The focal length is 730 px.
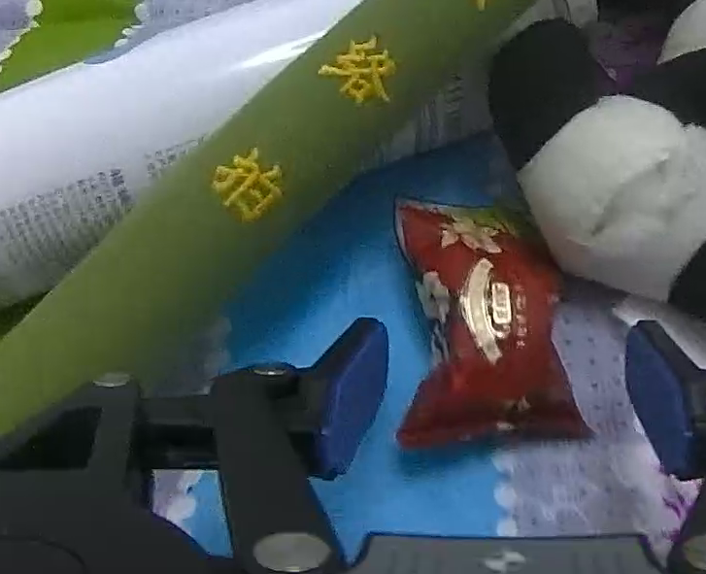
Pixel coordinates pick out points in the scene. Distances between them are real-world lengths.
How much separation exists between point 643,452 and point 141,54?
16.9 centimetres

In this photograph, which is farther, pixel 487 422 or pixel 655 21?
pixel 655 21

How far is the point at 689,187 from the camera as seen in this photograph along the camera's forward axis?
0.540 ft

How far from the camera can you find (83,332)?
0.167 metres

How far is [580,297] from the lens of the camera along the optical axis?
0.197 meters

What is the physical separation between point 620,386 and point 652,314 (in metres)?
0.021

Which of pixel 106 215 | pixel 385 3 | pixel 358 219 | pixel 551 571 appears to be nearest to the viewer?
pixel 551 571

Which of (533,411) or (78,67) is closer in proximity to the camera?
(533,411)

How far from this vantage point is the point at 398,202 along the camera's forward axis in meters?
0.210

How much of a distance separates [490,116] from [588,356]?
7.7cm

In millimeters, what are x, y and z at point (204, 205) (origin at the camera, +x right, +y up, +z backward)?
(-34, 18, -164)

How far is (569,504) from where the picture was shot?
6.66 inches

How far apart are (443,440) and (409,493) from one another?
0.017 metres

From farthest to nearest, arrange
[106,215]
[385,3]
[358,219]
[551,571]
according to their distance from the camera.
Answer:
1. [358,219]
2. [106,215]
3. [385,3]
4. [551,571]

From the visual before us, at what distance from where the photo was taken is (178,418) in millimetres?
100

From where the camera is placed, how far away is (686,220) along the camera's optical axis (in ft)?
0.543

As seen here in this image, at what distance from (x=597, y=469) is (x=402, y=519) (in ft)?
0.164

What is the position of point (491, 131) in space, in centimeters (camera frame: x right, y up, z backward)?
(4.3, 4.9, -22.2)

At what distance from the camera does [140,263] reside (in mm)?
166

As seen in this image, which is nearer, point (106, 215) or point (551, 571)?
point (551, 571)

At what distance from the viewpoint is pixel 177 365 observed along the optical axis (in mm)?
196

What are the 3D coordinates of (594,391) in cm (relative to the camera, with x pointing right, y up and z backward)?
(6.2, -2.9, -18.3)

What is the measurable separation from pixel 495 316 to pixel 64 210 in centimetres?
11.3
